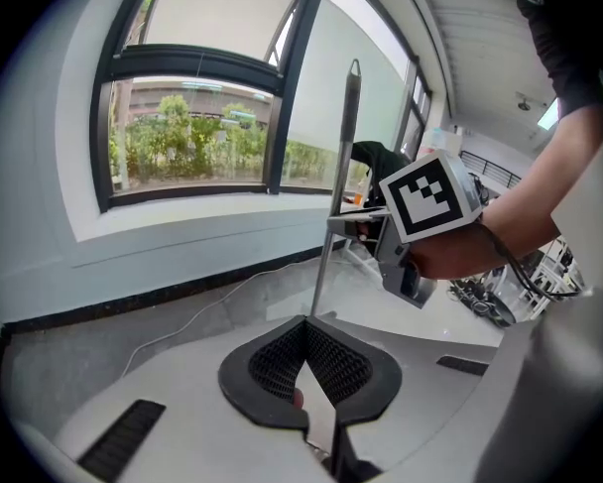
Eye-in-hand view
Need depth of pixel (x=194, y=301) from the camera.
57.0 centimeters
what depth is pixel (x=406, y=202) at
11.2 centimeters
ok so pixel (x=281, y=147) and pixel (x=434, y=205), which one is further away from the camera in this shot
Pixel (x=281, y=147)
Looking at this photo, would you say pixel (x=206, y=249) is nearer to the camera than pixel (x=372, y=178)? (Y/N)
Y
